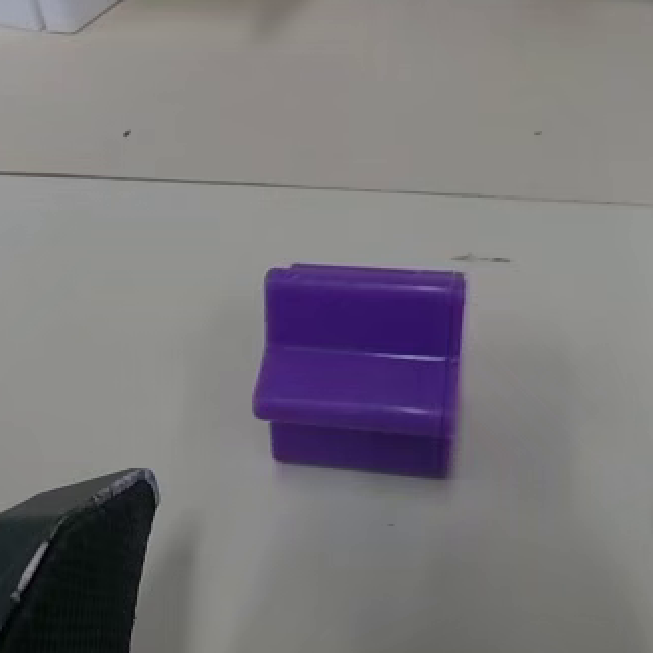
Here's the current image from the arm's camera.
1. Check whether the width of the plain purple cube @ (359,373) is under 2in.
yes
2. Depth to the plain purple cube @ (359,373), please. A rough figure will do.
0.12m
